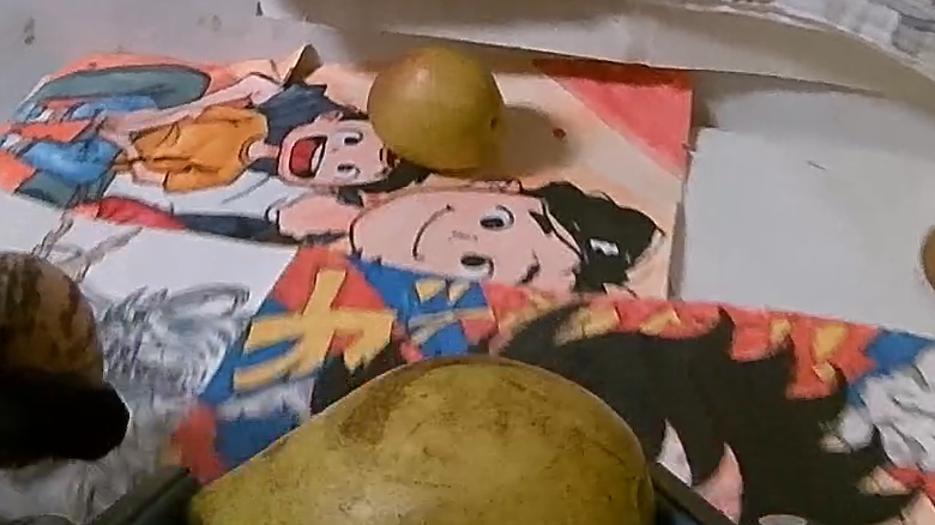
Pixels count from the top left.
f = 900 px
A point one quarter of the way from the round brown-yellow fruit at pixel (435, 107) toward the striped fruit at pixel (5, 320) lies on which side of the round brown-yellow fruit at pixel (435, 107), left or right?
Left
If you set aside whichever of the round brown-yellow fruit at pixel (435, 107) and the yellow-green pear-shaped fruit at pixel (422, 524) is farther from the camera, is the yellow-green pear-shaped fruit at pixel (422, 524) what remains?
Yes
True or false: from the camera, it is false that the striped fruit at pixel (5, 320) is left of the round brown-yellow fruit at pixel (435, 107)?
False
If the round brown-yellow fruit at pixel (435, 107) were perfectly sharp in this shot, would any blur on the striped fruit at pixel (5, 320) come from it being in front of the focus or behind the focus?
In front of the focus
